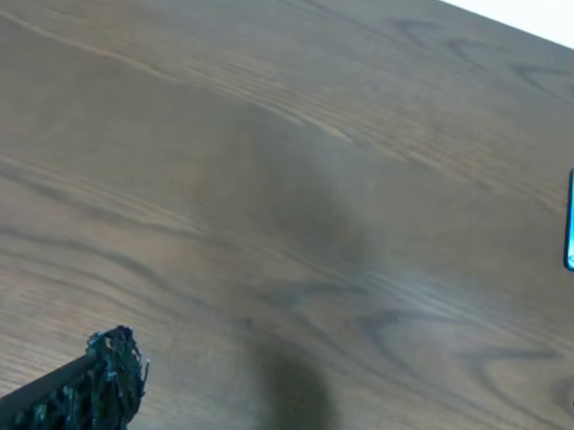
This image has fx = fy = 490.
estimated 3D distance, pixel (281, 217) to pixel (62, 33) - 36 cm
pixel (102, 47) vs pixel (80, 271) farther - Pixel (102, 47)
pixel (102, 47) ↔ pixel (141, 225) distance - 26 cm
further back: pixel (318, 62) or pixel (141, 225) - Pixel (318, 62)
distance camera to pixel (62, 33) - 63 cm
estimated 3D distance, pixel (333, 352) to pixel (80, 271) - 25 cm
